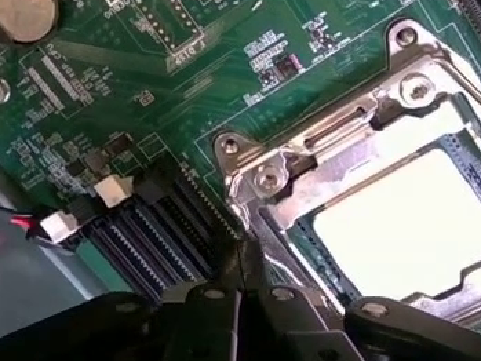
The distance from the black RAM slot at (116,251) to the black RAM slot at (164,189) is 3 cm.
